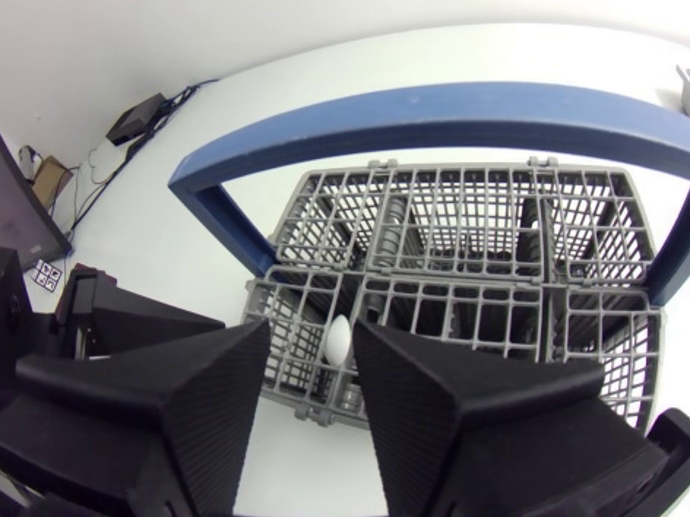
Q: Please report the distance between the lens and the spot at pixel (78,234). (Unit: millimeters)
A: About 652 millimeters
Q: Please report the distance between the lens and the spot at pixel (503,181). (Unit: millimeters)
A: About 176 millimeters
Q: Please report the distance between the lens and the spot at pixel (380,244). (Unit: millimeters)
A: About 182 millimeters
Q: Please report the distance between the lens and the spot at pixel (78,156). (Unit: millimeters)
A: About 1269 millimeters
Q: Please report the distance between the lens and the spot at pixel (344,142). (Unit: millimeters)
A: About 85 millimeters
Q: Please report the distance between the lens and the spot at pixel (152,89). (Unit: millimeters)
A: About 802 millimeters
